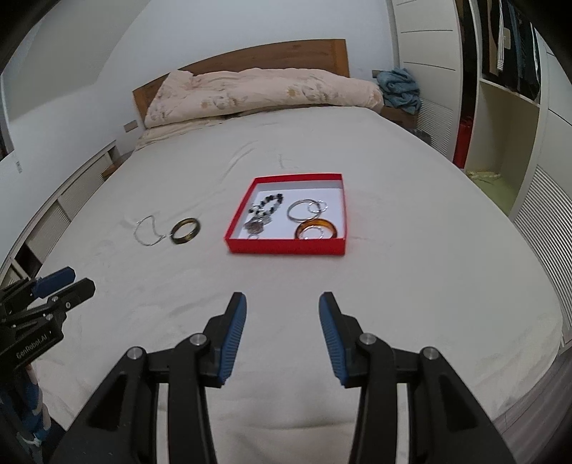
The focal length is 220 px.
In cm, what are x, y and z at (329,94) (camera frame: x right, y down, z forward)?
(27.2, -85.9, 106.6)

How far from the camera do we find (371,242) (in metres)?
0.352

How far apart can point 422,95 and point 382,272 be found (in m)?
1.630

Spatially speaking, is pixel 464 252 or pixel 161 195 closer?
pixel 464 252

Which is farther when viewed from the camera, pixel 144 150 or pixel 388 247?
pixel 144 150

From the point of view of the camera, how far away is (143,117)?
4.659 ft

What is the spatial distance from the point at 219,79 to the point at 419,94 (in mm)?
1474

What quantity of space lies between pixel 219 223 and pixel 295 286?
226mm

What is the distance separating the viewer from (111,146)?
4.946 feet

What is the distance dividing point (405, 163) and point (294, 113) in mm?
774

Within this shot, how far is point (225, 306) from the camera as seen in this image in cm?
30.6

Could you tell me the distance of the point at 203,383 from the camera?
63 mm

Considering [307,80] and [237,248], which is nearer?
[237,248]

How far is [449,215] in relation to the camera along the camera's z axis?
0.368m

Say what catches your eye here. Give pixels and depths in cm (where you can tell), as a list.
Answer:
- silver chain (147, 232)
- dark bangle (185, 230)
- red box (286, 247): 34.4 cm

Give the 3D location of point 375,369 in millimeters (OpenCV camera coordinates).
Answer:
(31, 44, 60)

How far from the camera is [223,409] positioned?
19.9 cm

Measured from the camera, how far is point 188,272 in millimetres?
363
